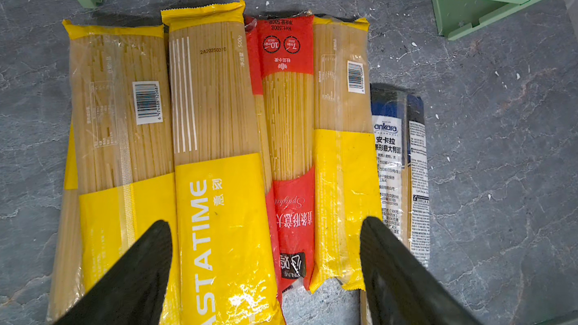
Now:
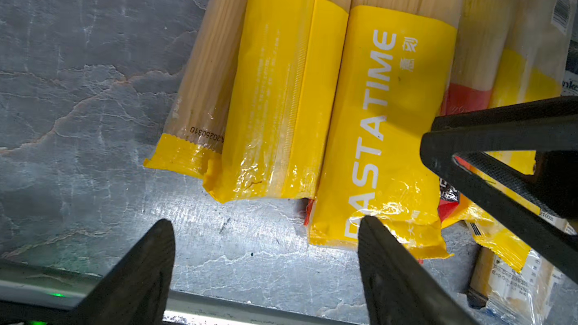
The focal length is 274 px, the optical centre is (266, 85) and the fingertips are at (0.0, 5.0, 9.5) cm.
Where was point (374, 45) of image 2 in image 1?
[192, 195]
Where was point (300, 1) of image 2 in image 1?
[116, 196]
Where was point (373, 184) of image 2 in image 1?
[212, 308]
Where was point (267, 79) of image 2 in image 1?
[102, 271]
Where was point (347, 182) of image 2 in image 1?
[194, 315]
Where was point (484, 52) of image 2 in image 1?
[297, 142]
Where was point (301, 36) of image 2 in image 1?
[125, 222]
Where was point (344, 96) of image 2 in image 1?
[180, 245]
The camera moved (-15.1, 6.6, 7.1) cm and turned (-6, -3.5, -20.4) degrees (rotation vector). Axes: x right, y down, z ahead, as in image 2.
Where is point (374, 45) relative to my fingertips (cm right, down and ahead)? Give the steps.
Match in image 1: (192, 195)
Lens distortion: small
Corrected for the turn = (192, 195) rotated by (6, 3.5, 20.4) degrees = (184, 134)
Disparity in x = 184 - 374 = -190 px
Pixels from centre = 184 - 266 = -82 px
Depth = (focal length * move right - pixels from centre * move ahead) / disparity = (274 * (-15.1) - (-82) * 7.1) / (-190) = (-4137.4 - (-582.2)) / (-190) = -3555.2 / (-190) = 18.7 cm
Right of the camera ~ 7.3 cm
Down from the camera ~ -2.5 cm
From the fingertips = (right, down, depth) - fingertips = (7.3, -2.5, 18.7) - (0.0, 5.0, 9.5) = (7.3, -7.5, 9.2) cm
Is that point where the fingertips would close? no
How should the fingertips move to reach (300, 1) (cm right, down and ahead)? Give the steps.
Match in image 1: (116, 196)
Lens distortion: small
Corrected for the turn = (116, 196) rotated by (6, 3.5, 20.4) degrees = (118, 109)
Disparity in x = 118 - 300 = -182 px
Pixels from centre = 118 - 266 = -148 px
Depth = (focal length * move right - pixels from centre * move ahead) / disparity = (274 * (-15.1) - (-148) * 7.1) / (-182) = (-4137.4 - (-1050.8)) / (-182) = -3086.6 / (-182) = 17.0 cm
Right of the camera ~ 2.1 cm
Down from the camera ~ -4.9 cm
From the fingertips = (right, down, depth) - fingertips = (2.1, -4.9, 17.0) - (0.0, 5.0, 9.5) = (2.1, -9.9, 7.5) cm
Is that point where the fingertips would close? no
